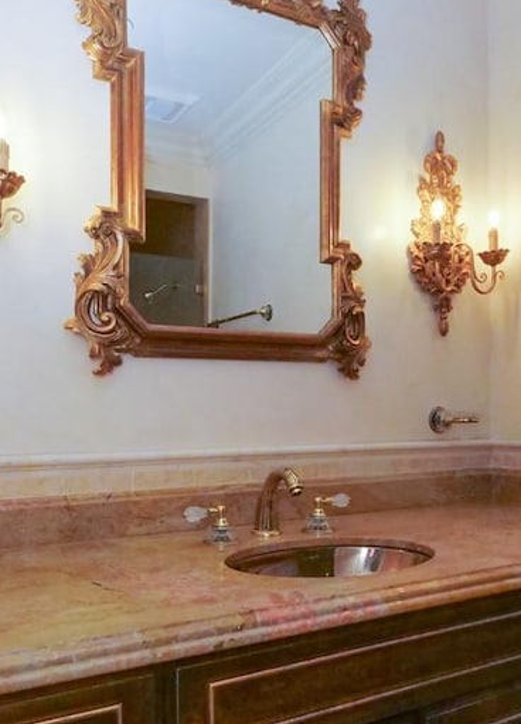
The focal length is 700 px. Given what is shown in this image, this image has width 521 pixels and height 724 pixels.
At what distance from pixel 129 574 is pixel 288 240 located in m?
1.02

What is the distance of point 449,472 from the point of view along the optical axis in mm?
2124

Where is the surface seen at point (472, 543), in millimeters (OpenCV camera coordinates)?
(465, 399, 1497)

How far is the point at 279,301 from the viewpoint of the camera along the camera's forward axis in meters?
1.87

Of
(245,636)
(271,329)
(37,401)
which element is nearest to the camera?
(245,636)

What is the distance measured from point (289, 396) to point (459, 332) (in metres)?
0.67

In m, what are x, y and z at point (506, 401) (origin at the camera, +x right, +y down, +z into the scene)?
(0.79, 0.13, 2.22)

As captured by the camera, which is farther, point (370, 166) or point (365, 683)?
point (370, 166)

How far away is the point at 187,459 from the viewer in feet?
5.64

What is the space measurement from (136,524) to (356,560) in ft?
1.71

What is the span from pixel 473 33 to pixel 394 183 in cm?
64

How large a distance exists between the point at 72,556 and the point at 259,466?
57 centimetres

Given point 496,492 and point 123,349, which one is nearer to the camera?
point 123,349

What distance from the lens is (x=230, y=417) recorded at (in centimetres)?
180

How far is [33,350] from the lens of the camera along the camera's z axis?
1549 millimetres

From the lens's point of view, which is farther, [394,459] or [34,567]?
[394,459]

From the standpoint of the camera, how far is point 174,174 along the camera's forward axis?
174 cm

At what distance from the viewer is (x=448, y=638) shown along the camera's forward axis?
3.94 ft

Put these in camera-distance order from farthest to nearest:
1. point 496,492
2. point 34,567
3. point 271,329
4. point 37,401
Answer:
point 496,492 → point 271,329 → point 37,401 → point 34,567

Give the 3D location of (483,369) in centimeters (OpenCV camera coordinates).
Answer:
(73, 3, 226)

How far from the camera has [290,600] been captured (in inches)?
41.0

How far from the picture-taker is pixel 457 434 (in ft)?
7.14

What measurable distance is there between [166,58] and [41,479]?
1.03 m
